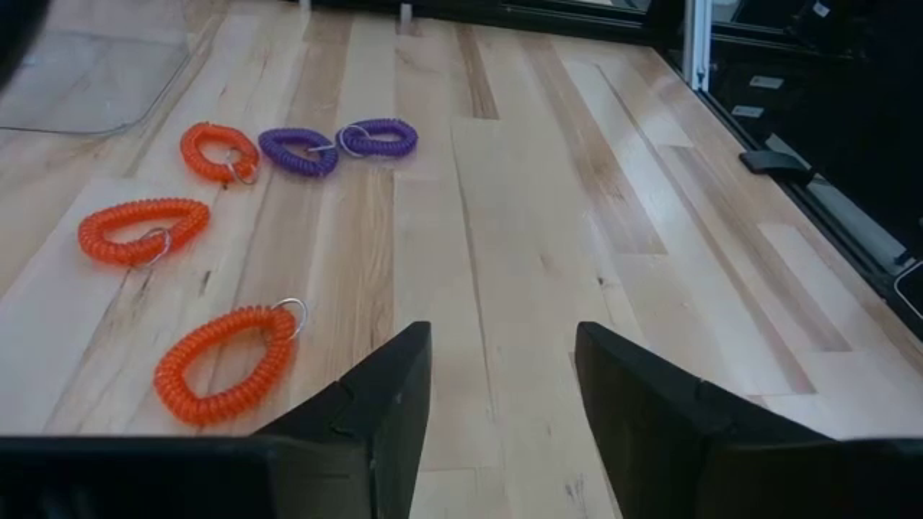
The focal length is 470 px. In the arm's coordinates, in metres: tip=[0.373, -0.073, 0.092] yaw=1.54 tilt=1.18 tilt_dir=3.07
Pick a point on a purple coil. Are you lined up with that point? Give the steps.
Purple coil: at (277, 137)
Spot straight below the gripper: (461, 515)
Offset right in the image ≈ -0.134 m
Offset up in the image ≈ 0.228 m
Image right, in the arm's axes = (cos(yaw), sin(yaw)) = (cos(1.54), sin(1.54)) = (0.031, 1.000)
Image up, in the arm's axes = (-sin(yaw), cos(yaw)) = (-1.000, 0.031)
Move = offset right · image right + offset up · image up = -0.134 · (0.031, 1.000) + 0.228 · (-1.000, 0.031) = (-0.232, -0.127) m
New position = tip + move = (0.373, -0.073) + (-0.232, -0.127) = (0.141, -0.200) m
Distance to move = √((-0.232)² + (-0.127)²) = 0.264 m
Lined up (within 0.02 m)? 0.264 ≥ 0.02, so no
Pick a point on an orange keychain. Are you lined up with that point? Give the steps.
Orange keychain: at (199, 411)
Spot straight below the gripper: (461, 515)
Offset right in the image ≈ -0.109 m
Offset up in the image ≈ 0.031 m
Image right, in the arm's axes = (cos(yaw), sin(yaw)) = (cos(1.54), sin(1.54)) = (0.031, 1.000)
Image up, in the arm's axes = (-sin(yaw), cos(yaw)) = (-1.000, 0.031)
Move = offset right · image right + offset up · image up = -0.109 · (0.031, 1.000) + 0.031 · (-1.000, 0.031) = (-0.034, -0.108) m
New position = tip + move = (0.373, -0.073) + (-0.034, -0.108) = (0.339, -0.181) m
Distance to move = √((-0.034)² + (-0.108)²) = 0.113 m
Lined up (within 0.02 m)? 0.113 ≥ 0.02, so no
